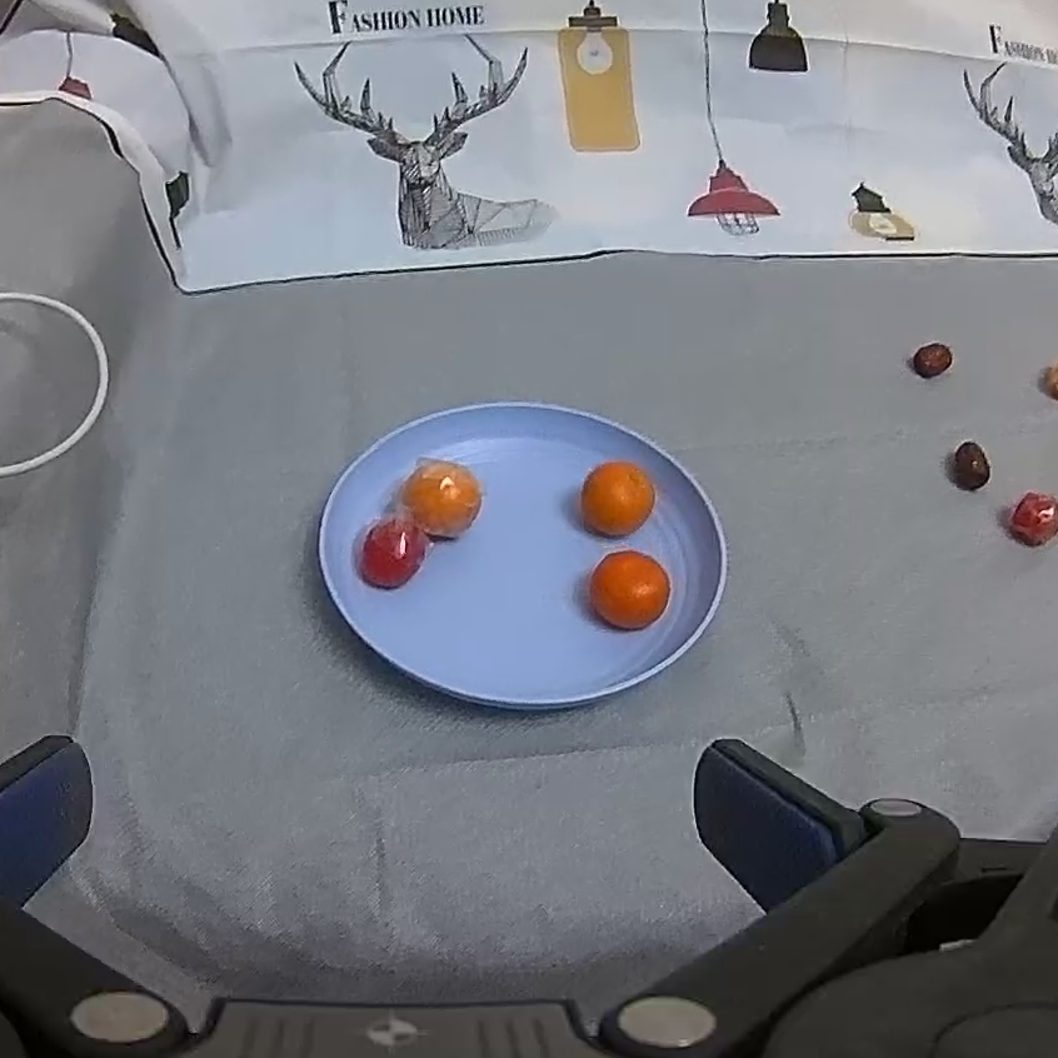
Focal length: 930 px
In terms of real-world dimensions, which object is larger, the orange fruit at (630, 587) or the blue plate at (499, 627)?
the blue plate

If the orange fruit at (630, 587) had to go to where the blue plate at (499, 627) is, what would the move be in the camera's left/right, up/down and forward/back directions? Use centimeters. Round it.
left by 6 centimeters, down by 2 centimeters and forward by 1 centimeter

